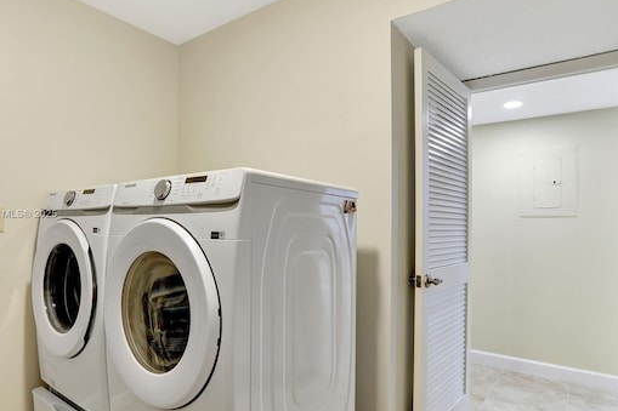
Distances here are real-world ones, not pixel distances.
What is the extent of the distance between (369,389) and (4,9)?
2551 mm

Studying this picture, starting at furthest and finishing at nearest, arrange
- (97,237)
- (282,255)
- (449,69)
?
(449,69)
(97,237)
(282,255)

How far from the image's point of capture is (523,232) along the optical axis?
3.45m

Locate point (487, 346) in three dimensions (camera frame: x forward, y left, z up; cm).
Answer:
(354, -158, -125)

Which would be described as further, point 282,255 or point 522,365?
point 522,365

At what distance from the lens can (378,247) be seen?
181cm

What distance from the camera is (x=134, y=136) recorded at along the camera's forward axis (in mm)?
2453

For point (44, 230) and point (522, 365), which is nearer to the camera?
point (44, 230)

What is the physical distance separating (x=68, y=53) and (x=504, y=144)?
11.2 feet

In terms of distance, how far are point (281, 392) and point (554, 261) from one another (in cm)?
295

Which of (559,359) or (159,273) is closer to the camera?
(159,273)

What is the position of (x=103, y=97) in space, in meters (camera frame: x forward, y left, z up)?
(2.29, 1.22, 0.64)

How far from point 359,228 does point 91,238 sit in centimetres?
118

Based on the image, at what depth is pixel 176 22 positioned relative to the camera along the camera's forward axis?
2425 mm

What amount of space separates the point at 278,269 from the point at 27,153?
1586 millimetres

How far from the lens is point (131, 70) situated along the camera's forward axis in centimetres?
246

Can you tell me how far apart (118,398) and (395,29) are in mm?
1959

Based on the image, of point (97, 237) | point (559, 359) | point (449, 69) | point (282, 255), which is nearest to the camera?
point (282, 255)

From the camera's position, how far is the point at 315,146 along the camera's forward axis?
202cm

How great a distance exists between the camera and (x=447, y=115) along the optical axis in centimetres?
215

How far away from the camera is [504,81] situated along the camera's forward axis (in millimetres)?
2353

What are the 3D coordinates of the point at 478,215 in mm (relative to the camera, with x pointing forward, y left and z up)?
(3687, -1553, -92)

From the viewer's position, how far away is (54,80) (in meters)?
2.07
